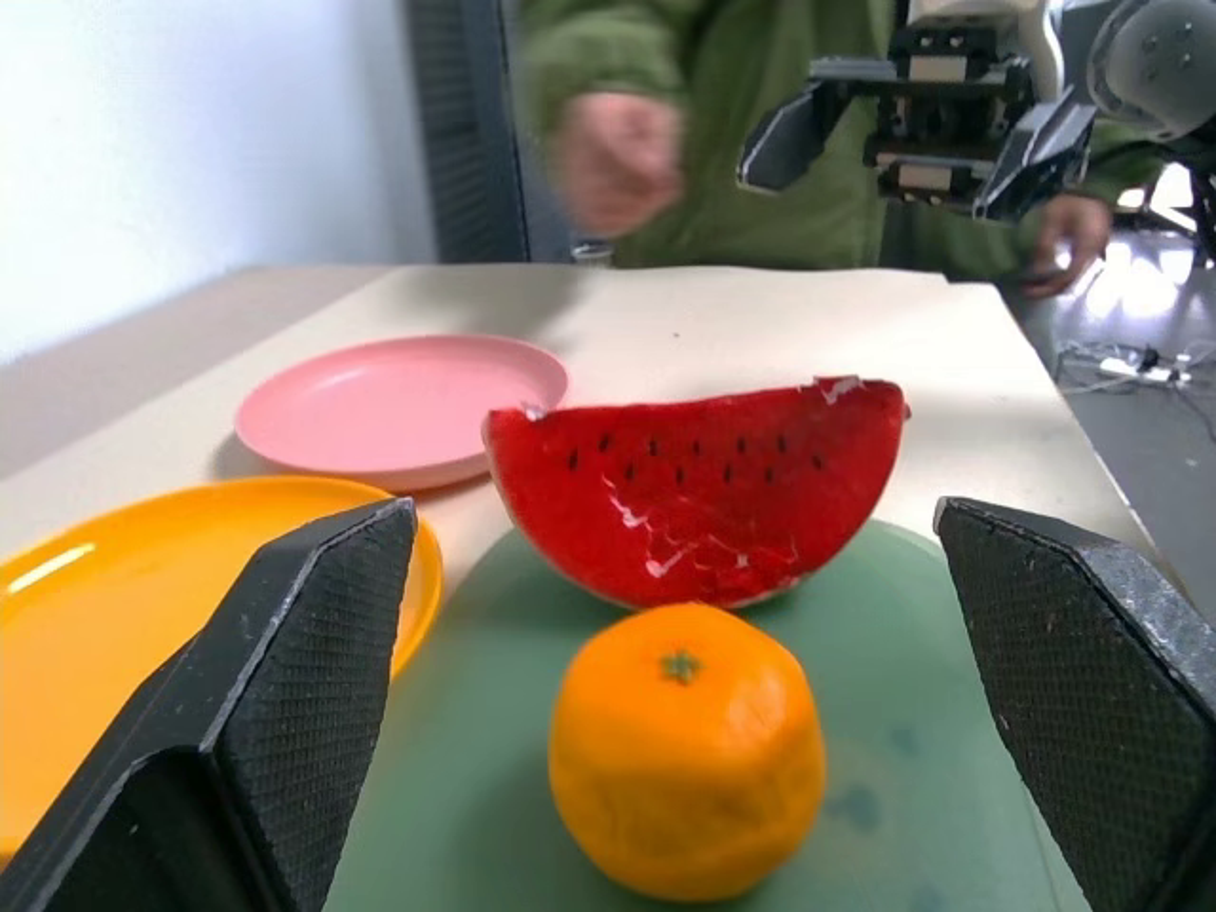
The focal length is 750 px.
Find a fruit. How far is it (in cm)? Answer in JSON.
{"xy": [724, 498], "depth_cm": 27.6}
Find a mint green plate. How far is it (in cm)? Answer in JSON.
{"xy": [931, 827], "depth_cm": 20.4}
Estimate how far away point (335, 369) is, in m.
0.501
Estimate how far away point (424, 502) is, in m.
0.373
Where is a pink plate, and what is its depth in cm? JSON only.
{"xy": [382, 413], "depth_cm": 45.7}
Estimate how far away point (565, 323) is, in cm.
62.3
